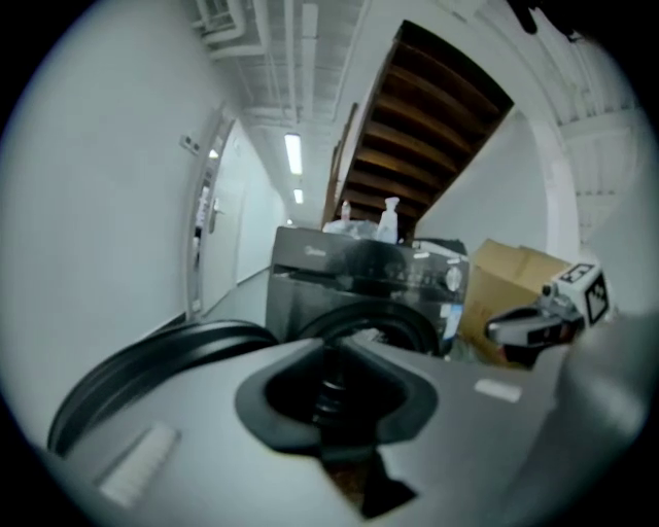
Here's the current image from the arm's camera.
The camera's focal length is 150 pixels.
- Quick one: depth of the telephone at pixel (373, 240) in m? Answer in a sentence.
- I can't find the telephone in this picture.
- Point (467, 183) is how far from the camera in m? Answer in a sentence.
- I'd say 1.323m.
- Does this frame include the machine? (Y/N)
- Y
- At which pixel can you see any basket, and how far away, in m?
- I don't see the basket anywhere in the frame.
